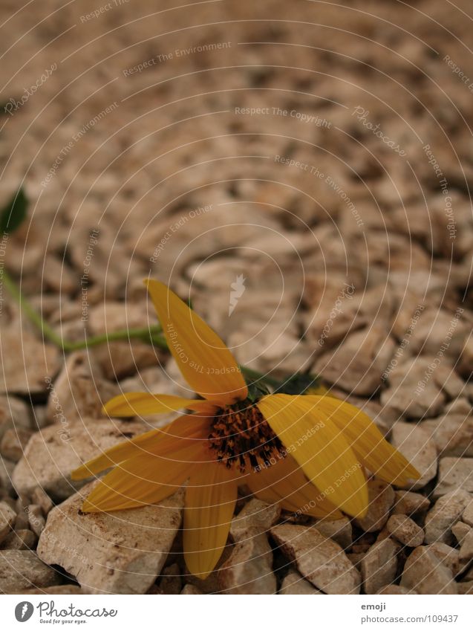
For a two-finger grasp, how wide is the flower center near (243,436)? Roughly is fine. Answer in a sentence.
I'd put it at 14 mm.
What gripper opening do I need for the light brown pebble near (111,543)? Roughly is fine. Tell me briefly.
Close to 27 mm.
Give an estimate of the distance between the drooping petal near (148,444) and the yellow flower near (236,444). Roughly is fine. Tell me briefly.
Straight line: 18 mm.
Tell me the actual length of the drooping petal near (148,444). Roughly is fine. Tell me briefly.
Roughly 29 mm at its longest.
Quick check: how far is the flower center near (243,436) from the light brown pebble near (111,543)? Roughly is fine. Answer in a sentence.
I get 33 mm.
the depth at the yellow flower near (236,444)? Roughly is fine. Answer in a sentence.
That's 175 mm.
